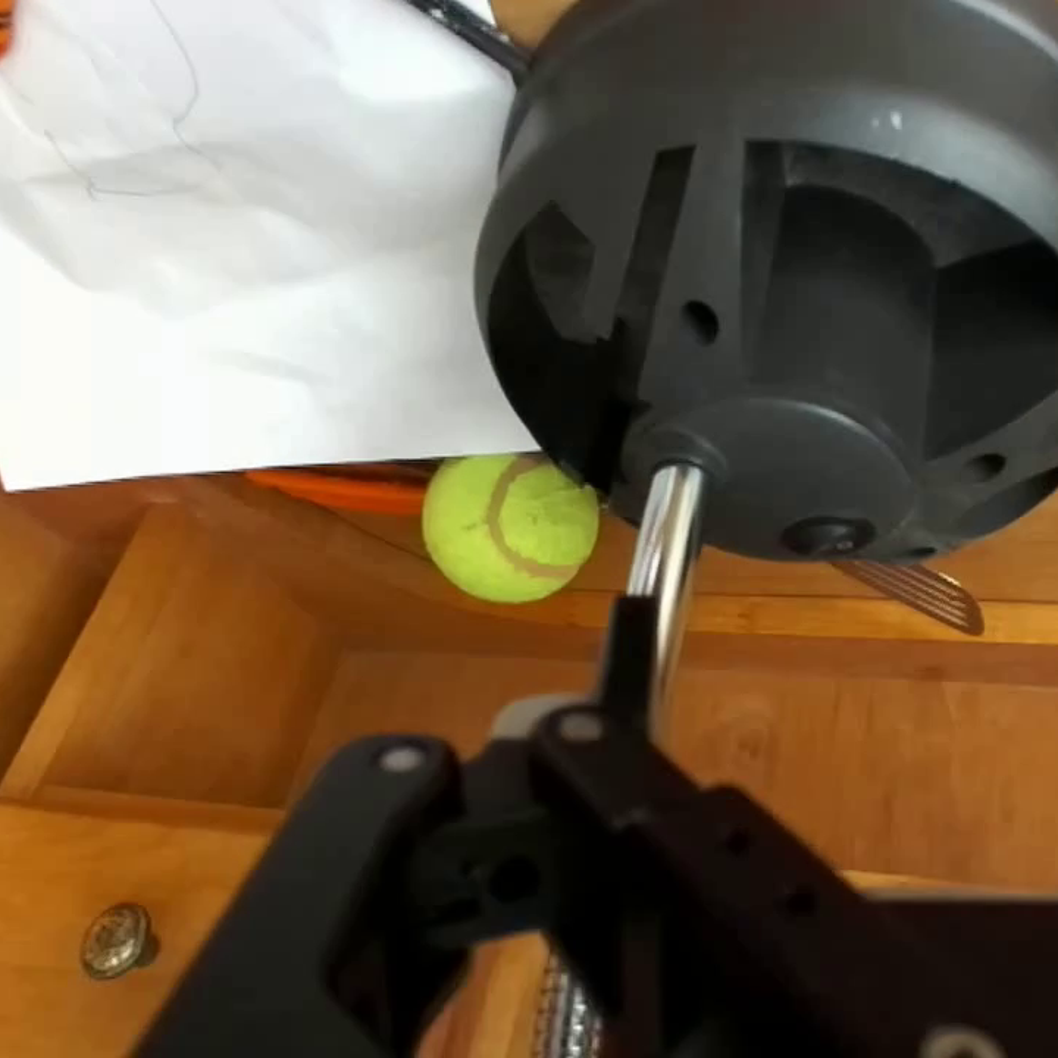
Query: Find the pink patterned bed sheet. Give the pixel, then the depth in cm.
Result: I don't see the pink patterned bed sheet anywhere in the frame.
Query: At which pixel can you see a small round black fitting, and how far away, in cm?
Result: column 826, row 535, 25.3 centimeters
Query: At which pixel can you see the metal stem, and how far away, in cm?
Result: column 669, row 551, 23.3 centimeters
